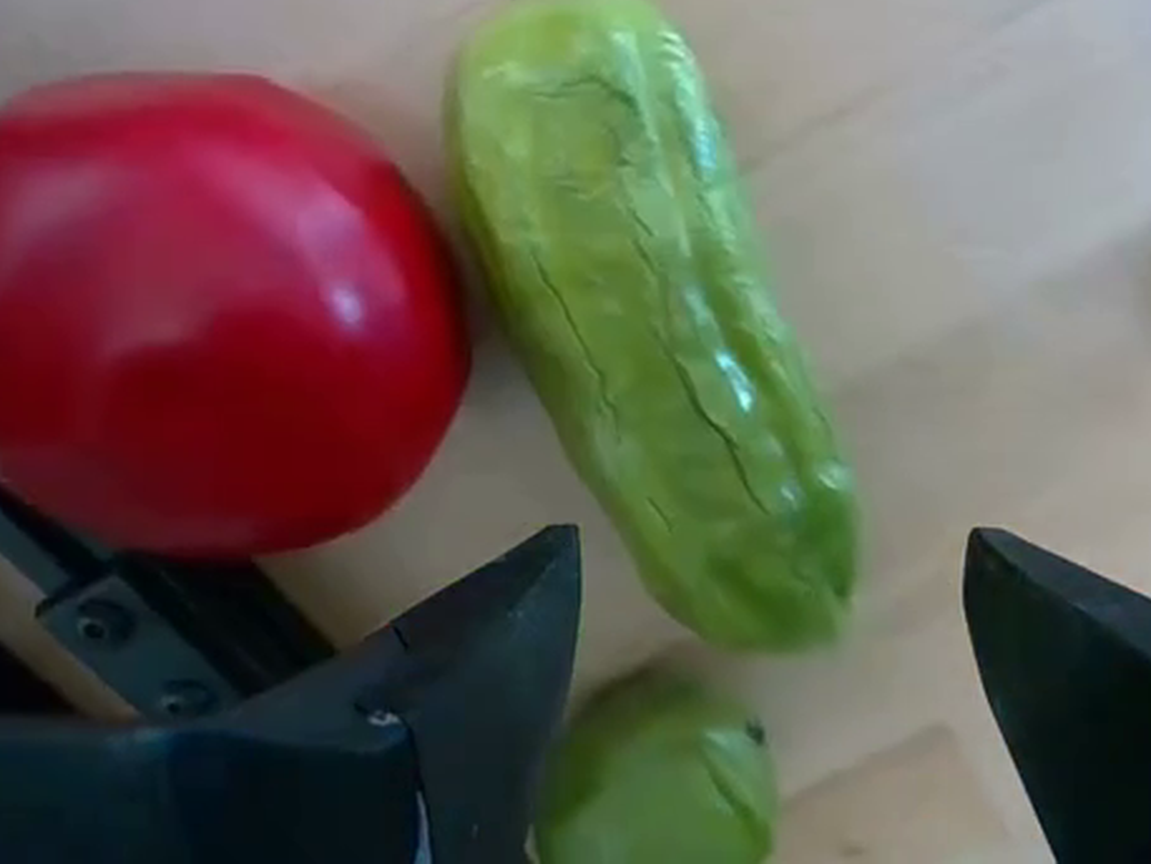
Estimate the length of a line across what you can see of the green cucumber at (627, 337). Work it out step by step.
True span ≈ 4.1 cm
Edge pixels: (529, 375), (766, 286)
Span in pixels = √((766 − 529)² + (375 − 286)²) = 253 px
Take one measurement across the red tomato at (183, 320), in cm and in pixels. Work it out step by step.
True span ≈ 6.8 cm
Edge pixels: (183, 76), (183, 556)
Span in pixels = 556 − 76 = 480 px
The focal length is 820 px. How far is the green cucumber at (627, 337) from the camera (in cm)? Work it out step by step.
Distance from the camera = focal length × true span / span in pixels = 820 × 4.1 / 253 = 13.3 cm
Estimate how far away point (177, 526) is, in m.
0.116
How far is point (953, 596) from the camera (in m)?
0.091
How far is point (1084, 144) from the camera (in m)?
0.153
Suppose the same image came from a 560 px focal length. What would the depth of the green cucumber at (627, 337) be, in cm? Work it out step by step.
Distance from the camera = focal length × true span / span in pixels = 560 × 4.1 / 253 = 9.1 cm
